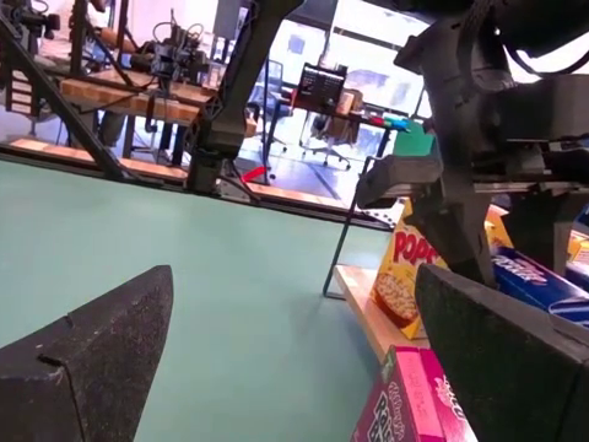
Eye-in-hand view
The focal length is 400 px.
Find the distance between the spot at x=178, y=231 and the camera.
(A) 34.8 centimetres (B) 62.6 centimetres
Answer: B
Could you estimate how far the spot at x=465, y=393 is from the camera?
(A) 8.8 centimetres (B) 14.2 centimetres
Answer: A
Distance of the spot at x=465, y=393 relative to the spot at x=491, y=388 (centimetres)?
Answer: 1.0 centimetres
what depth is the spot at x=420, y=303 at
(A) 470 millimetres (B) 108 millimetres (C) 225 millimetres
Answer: B
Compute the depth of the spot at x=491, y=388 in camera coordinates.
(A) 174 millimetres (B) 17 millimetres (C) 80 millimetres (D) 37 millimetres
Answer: C
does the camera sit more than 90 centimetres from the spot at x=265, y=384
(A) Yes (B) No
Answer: B
